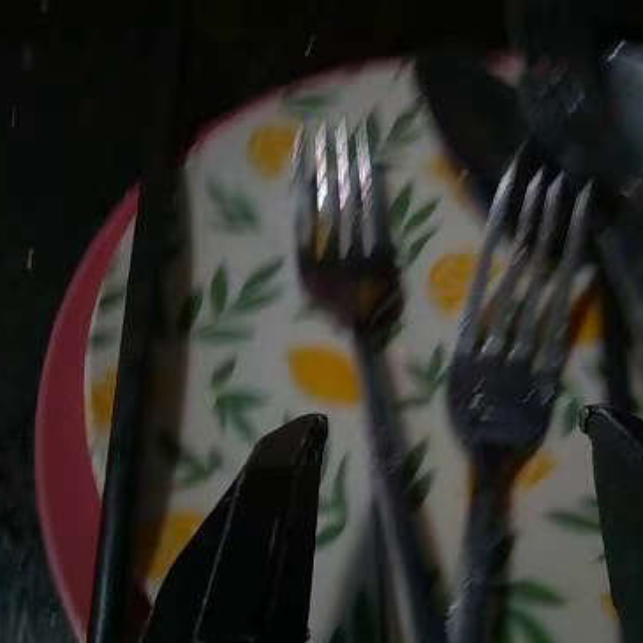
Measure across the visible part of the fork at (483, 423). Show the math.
Physical span ~ 2.2 cm
Endpoints: (449, 415), (543, 437)
Apparent span = sqrt((543 - 449)**2 + (437 - 415)**2) = 97 px
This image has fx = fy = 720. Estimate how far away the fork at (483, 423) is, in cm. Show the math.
Distance = focal length * physical span / apparent span = 720 * 2.2 / 97 = 16.3 cm
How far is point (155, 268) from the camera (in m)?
0.177
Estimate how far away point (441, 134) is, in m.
0.205
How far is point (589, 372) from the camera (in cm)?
16.9
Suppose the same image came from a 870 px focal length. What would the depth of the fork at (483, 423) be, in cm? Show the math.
Distance = focal length * physical span / apparent span = 870 * 2.2 / 97 = 19.7 cm
